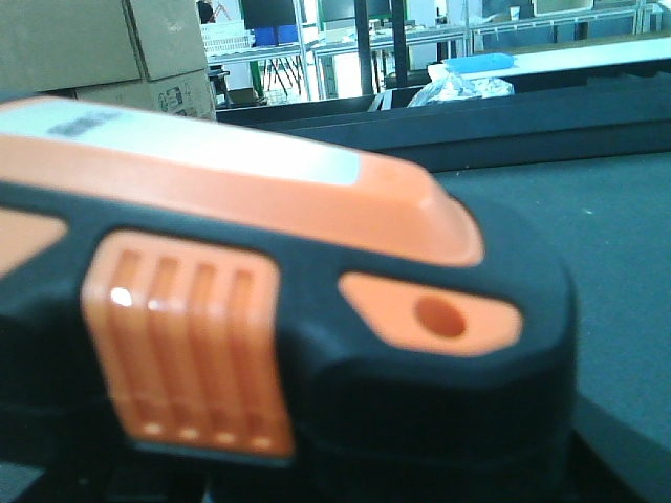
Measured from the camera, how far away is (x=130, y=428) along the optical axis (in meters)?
0.067

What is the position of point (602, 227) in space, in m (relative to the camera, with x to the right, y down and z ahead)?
(0.244, -0.008, 0.479)

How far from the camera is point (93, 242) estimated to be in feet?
0.206

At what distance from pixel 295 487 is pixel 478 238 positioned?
4.2cm

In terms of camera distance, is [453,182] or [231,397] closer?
[231,397]

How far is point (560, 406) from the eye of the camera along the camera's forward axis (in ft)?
0.203

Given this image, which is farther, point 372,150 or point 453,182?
point 372,150

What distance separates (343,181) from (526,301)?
3.0 centimetres

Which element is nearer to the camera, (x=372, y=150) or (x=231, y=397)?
(x=231, y=397)

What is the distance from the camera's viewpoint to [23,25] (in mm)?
718

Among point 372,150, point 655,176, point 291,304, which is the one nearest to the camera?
point 291,304

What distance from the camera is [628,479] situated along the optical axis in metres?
0.068

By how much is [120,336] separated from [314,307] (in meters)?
0.022

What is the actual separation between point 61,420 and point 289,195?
4.1cm

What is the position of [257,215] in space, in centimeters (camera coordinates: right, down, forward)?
(-1.0, -0.3, 6.9)

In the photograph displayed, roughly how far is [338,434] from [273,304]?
17 millimetres

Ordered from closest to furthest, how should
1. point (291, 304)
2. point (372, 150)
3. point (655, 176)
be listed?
point (291, 304) → point (655, 176) → point (372, 150)

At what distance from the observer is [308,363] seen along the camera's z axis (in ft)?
0.190

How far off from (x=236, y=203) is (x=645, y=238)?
0.470 m

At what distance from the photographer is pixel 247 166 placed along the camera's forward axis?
78 mm

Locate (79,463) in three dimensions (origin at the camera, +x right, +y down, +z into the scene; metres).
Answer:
(-0.035, 0.031, 0.071)

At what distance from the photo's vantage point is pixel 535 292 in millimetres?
65

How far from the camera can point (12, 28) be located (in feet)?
2.362
